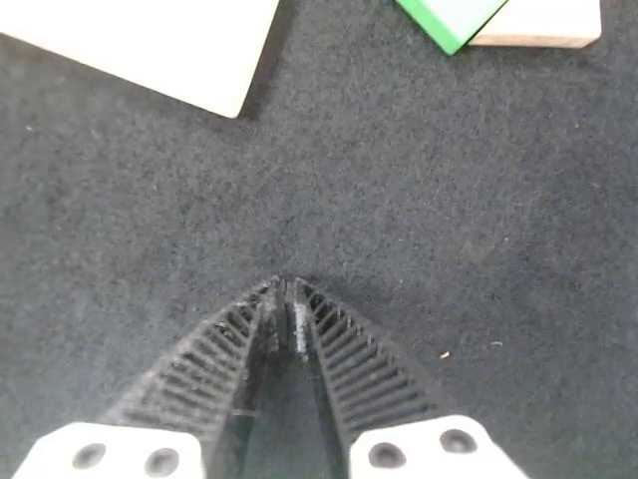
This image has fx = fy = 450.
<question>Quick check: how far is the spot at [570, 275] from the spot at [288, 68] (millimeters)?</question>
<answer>roughly 97 millimeters</answer>
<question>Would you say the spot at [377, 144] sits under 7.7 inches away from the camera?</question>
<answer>yes</answer>
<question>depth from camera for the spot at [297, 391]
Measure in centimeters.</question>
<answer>Depth: 12 centimeters.</answer>
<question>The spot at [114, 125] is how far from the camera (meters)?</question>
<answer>Roughly 0.11 meters.</answer>
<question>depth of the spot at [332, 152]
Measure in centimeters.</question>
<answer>That's 12 centimeters.</answer>
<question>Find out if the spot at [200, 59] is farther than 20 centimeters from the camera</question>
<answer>no</answer>
